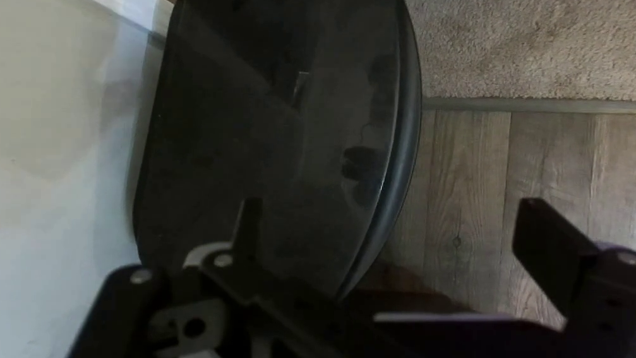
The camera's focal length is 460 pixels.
1. Distance of the floorboards near (461, 180) from the lens, in cm?
The floorboards near (461, 180) appear at a camera distance of 100.1 cm.
2. depth from camera for the spot at pixel (31, 280)
Give it in cm.
The distance between the lens and the spot at pixel (31, 280) is 51.6 cm.
3. How far does the spot at pixel (110, 149) lie from the point of view of this shot, in cm?
The range from the camera to the spot at pixel (110, 149) is 59.8 cm.
4. Check whether the distance from the camera to the spot at pixel (575, 317) is below 6 cm. True or false?
False
5. How far from the camera would you say the spot at pixel (575, 95) is, in cm?
As far as I can tell, the spot at pixel (575, 95) is 93.1 cm from the camera.
6. In this photo, does the spot at pixel (58, 270) lie less than 20 cm from the point the shot was taken from? True or false?
False
7. Which of these is closer to the viewer: the spot at pixel (128, 319) or the spot at pixel (446, 169)?
From the camera's viewpoint, the closer of the spot at pixel (128, 319) and the spot at pixel (446, 169) is the spot at pixel (128, 319).
